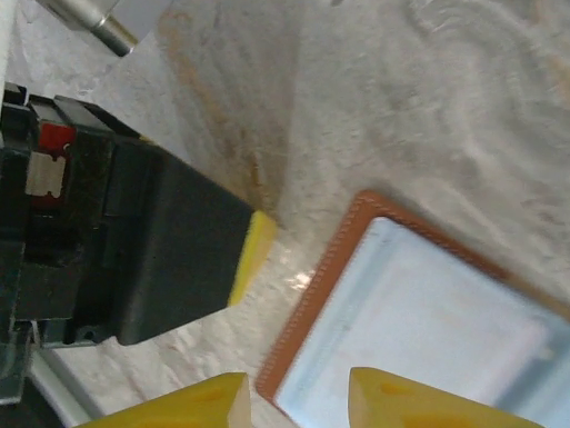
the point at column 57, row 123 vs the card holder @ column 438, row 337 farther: the card holder @ column 438, row 337
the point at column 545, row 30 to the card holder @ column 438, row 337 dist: 11 centimetres
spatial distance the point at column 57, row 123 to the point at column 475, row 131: 12 centimetres
